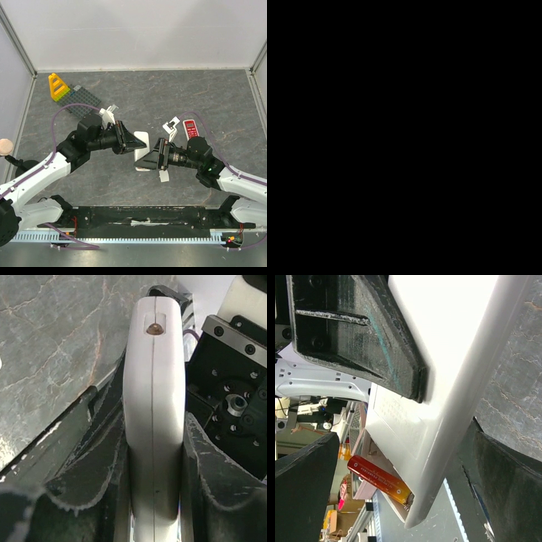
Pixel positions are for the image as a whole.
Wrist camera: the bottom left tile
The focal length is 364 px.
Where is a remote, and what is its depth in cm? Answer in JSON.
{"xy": [155, 388], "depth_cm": 9.7}
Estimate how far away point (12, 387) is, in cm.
35.6
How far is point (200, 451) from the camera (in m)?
0.099
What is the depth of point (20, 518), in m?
0.035
